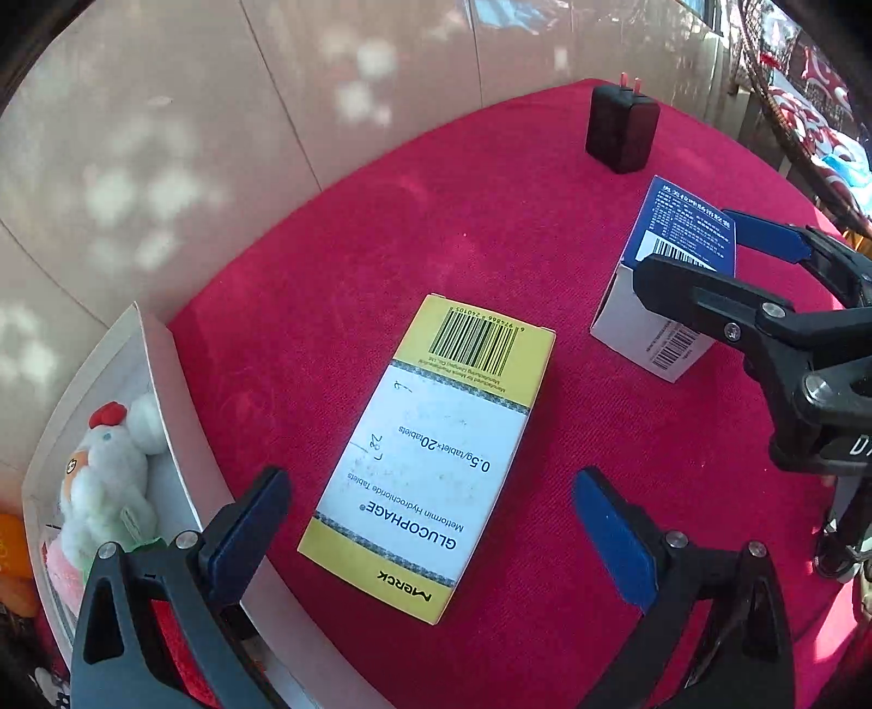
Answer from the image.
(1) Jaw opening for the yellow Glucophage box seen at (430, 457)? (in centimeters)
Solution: 5.6
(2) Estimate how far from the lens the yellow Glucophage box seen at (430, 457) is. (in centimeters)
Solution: 11.0
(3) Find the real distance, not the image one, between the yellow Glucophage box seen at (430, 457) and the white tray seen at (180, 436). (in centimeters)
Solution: 11.2
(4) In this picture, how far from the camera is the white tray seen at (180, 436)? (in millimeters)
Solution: 117
